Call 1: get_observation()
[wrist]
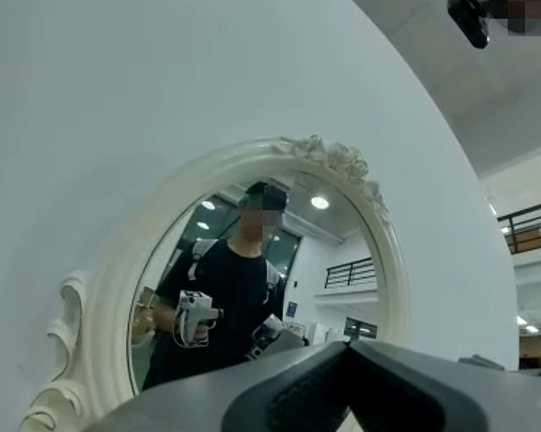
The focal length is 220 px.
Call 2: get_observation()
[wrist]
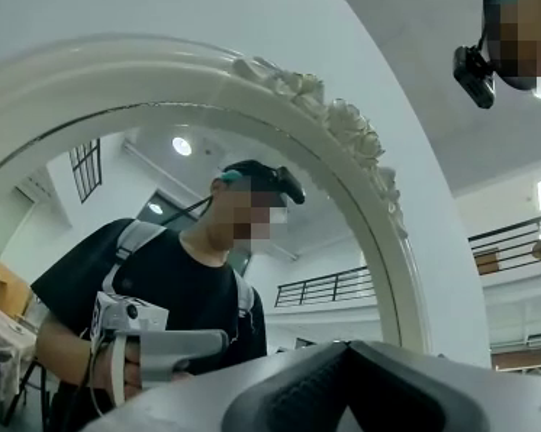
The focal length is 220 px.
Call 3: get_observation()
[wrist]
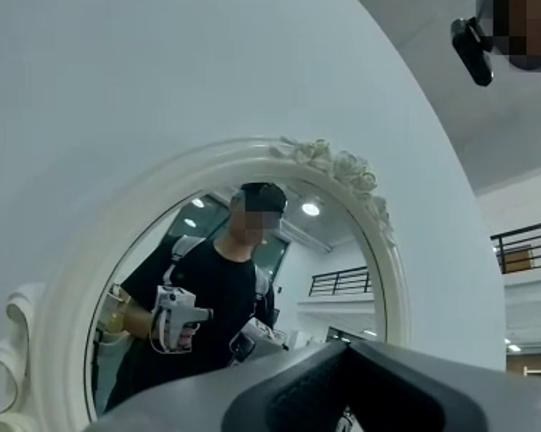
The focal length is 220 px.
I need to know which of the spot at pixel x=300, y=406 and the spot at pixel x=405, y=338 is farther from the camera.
spot at pixel x=405, y=338
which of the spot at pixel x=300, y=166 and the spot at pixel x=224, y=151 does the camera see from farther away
spot at pixel x=300, y=166
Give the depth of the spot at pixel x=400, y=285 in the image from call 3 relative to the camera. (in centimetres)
37.2
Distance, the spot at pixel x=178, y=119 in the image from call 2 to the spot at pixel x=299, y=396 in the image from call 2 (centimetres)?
21.9
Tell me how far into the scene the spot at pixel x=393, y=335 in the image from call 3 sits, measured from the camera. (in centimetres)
34.1
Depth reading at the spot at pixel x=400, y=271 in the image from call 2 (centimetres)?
26.4
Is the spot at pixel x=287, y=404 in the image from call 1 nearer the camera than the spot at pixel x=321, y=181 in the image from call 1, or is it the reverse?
spot at pixel x=287, y=404 in the image from call 1
